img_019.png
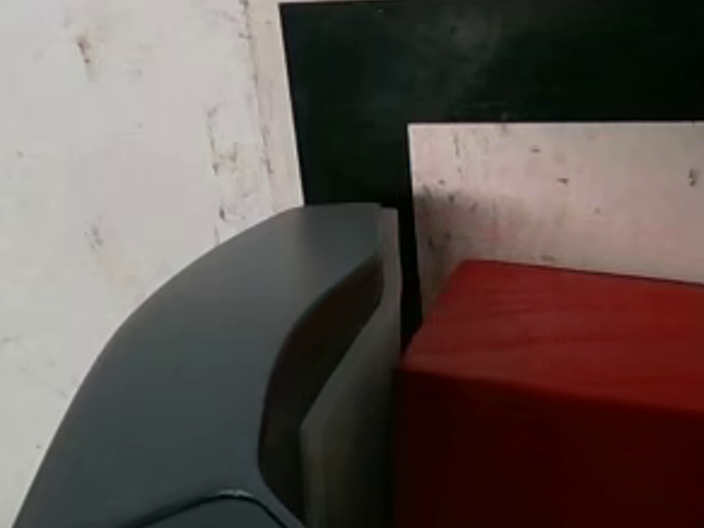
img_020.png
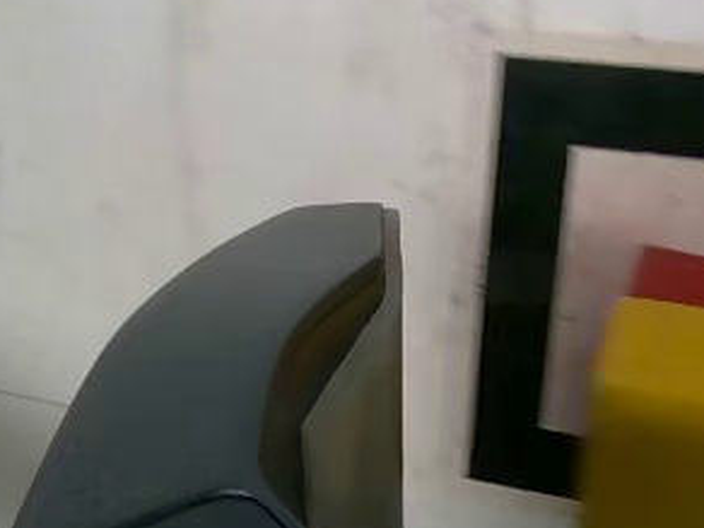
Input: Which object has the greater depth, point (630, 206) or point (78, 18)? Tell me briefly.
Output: It's point (78, 18).
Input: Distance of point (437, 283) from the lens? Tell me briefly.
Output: Roughly 22.8 centimetres from the viewpoint.
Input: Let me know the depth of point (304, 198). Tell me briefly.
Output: Roughly 23.3 centimetres.
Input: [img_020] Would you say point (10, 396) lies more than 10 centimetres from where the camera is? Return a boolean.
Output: True
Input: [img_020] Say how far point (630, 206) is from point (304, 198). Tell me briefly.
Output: ~7.7 centimetres
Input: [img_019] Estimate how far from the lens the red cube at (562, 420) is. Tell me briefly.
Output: It's about 11.2 centimetres away.
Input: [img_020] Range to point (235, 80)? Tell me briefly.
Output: Its depth is about 22.9 centimetres.
